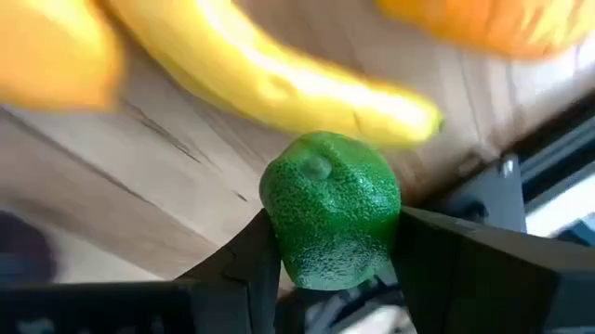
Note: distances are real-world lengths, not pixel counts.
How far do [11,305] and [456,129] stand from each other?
22.3cm

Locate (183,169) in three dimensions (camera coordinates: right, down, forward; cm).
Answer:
(-6.6, 0.0, 16.3)

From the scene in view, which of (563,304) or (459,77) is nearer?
(563,304)

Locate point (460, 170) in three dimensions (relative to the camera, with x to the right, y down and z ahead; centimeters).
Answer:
(11.8, 0.1, 22.7)

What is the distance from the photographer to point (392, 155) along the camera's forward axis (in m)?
0.20

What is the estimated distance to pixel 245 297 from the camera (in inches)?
2.15

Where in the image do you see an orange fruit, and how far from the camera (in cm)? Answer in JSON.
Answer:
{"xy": [483, 23], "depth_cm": 11.4}

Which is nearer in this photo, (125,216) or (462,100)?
(125,216)

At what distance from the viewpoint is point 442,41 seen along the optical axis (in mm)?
166

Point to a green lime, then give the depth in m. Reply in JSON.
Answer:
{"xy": [330, 204], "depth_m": 0.084}

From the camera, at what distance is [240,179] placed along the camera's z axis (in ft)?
0.59

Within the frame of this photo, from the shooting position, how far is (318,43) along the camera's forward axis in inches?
5.77

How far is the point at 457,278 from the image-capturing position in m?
0.06

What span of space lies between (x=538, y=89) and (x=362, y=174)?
0.20 meters

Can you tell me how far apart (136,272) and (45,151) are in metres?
0.09

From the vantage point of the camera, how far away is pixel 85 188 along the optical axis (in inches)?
6.03

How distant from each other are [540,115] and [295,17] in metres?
0.20

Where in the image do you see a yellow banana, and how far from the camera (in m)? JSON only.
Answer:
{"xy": [279, 74], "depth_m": 0.111}

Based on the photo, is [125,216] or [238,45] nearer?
[238,45]

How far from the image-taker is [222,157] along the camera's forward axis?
16.7cm
